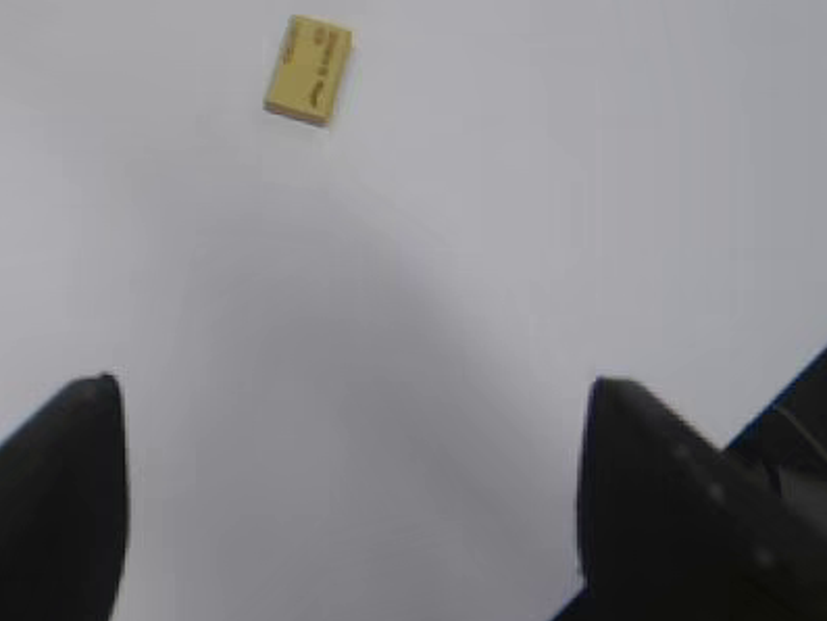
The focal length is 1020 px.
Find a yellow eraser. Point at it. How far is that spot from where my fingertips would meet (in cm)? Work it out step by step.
Where the fingertips would meet: at (348, 445), depth: about 12.0 cm
Yellow eraser: at (313, 59), depth: about 32.9 cm
Ahead = object depth - fingertip depth = 32.9 - 12.0 = 20.9 cm
Right of the fingertips: about -0.7 cm
Down from the fingertips: about -6.9 cm
Straight-line distance = sqrt(ahead^2 + right^2 + down^2) = sqrt(20.9^2 + (-0.7)^2 + (-6.9)^2) = 22.0 cm
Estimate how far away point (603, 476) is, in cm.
11.1
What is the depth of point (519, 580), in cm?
30.2
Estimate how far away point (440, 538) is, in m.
0.303
